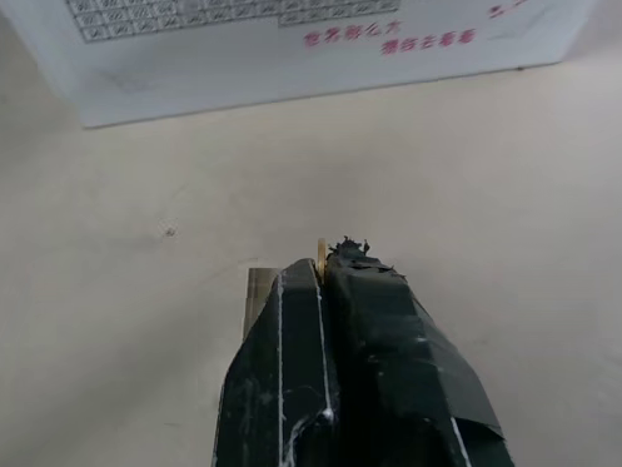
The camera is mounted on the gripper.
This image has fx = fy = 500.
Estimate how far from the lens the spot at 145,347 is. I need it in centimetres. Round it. around 12 cm
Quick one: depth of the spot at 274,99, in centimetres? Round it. around 16 cm
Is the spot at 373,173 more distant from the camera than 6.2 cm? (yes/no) yes
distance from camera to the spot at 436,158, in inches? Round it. around 6 in
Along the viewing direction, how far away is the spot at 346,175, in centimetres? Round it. around 15 cm
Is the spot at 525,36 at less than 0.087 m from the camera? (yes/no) no
